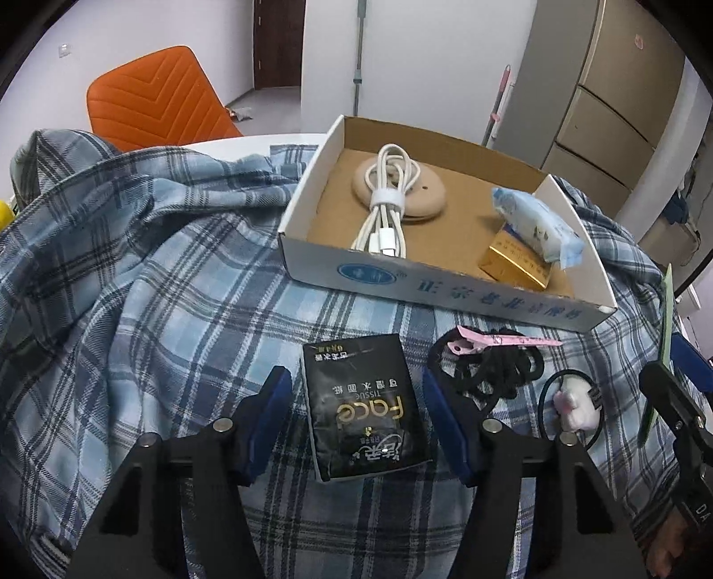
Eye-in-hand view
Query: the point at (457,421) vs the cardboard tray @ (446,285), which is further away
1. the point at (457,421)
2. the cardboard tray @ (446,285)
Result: 2. the cardboard tray @ (446,285)
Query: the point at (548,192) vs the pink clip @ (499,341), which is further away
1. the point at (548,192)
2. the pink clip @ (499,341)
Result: 1. the point at (548,192)
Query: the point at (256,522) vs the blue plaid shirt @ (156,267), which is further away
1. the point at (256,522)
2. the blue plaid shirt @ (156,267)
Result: 2. the blue plaid shirt @ (156,267)
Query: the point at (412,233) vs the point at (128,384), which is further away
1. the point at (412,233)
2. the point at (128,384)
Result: 1. the point at (412,233)
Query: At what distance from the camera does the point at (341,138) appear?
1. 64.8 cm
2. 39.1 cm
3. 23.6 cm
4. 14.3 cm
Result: 3. 23.6 cm
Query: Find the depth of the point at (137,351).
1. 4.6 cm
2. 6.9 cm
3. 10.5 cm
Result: 3. 10.5 cm
